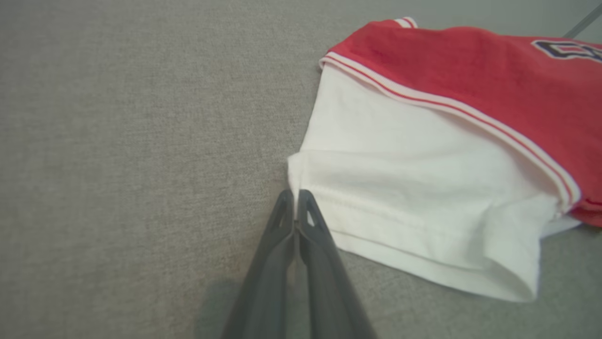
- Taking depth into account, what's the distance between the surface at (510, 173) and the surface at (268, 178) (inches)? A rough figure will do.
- Roughly 5 inches in a straight line.
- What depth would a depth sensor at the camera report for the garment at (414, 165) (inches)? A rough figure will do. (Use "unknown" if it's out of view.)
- I'd estimate 5 inches.
